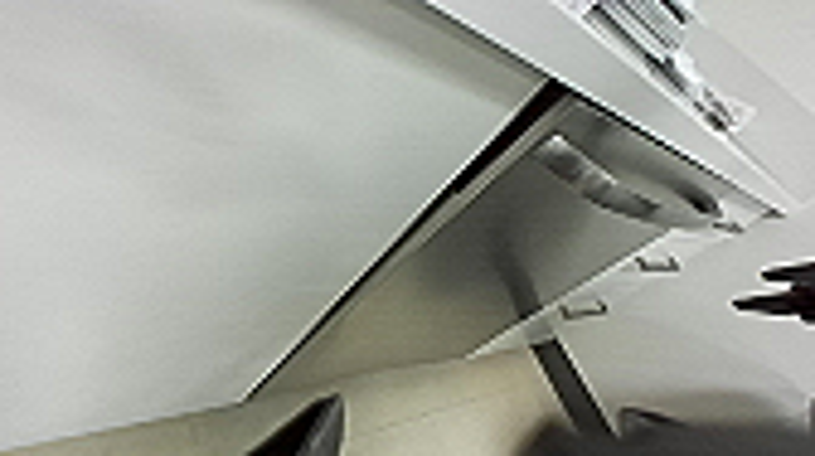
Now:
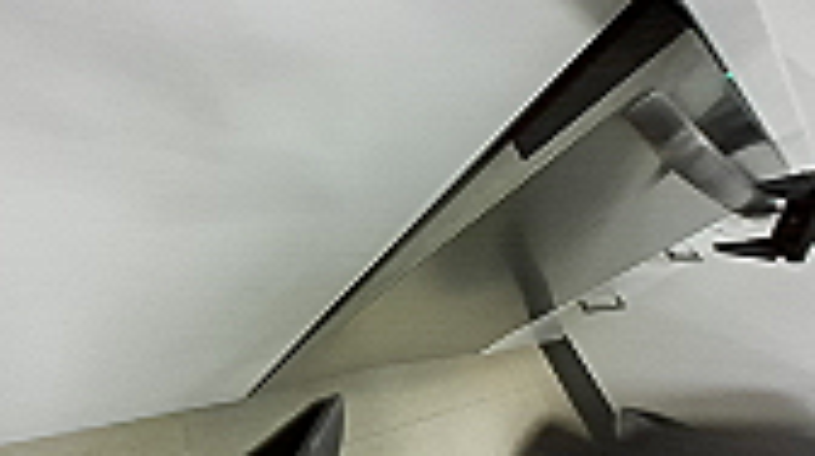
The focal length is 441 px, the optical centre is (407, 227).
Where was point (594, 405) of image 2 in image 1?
[583, 405]
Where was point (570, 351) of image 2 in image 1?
[560, 352]
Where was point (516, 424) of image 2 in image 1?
[504, 423]
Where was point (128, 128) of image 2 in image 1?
[138, 203]
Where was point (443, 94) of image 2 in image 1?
[392, 161]
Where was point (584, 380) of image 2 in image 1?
[573, 381]
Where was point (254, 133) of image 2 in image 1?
[237, 199]
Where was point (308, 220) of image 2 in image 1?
[288, 257]
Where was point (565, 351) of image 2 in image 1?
[555, 352]
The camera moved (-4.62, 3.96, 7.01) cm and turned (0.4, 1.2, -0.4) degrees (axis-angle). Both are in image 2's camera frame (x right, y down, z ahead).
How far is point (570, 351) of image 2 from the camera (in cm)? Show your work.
In image 1: (560, 352)
Lens distortion: small
Corrected for the turn = (560, 352) rotated by (-0.4, -1.2, 0.4) degrees = (549, 355)
Parallax in x = 549 − 570 = -21 px
Pixels from centre = 549 − 407 = 142 px
Depth = (focal length × move right − pixels from centre × move ahead) / parallax = (441 × (-4.62) − 142 × 7.01) / (-21) = (-2037.42 − 995.42) / (-21) = -3032.84 / (-21) = 144.4 cm
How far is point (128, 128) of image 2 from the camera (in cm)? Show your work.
In image 1: (138, 203)
Lens distortion: small
Corrected for the turn = (138, 203) rotated by (-0.4, -1.2, 0.4) degrees = (125, 204)
Parallax in y = 204 − 128 = 76 px
Pixels from centre = 204 − 227 = -23 px
Depth = (focal length × move down − pixels from centre × move ahead) / parallax = (441 × 3.96 − (-23) × 7.01) / 76 = (1746.36 − (-161.23)) / 76 = 1907.59 / 76 = 25.1 cm
